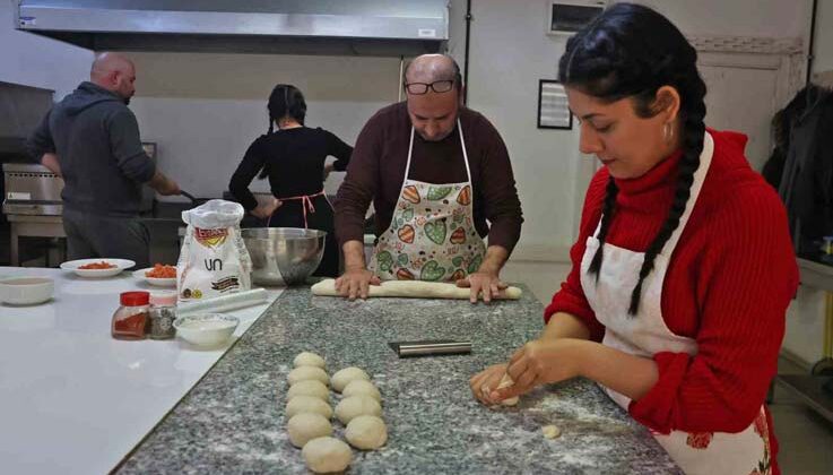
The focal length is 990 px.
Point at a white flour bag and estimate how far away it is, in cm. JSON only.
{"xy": [213, 252], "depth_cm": 293.1}
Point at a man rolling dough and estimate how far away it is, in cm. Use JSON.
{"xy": [428, 190], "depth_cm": 352.4}
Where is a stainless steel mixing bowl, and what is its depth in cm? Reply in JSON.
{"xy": [284, 253], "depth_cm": 324.3}
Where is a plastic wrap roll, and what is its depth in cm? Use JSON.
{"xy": [225, 302], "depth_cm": 290.5}
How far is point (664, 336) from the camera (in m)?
2.329
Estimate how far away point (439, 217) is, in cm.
354.3
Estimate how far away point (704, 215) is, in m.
2.206
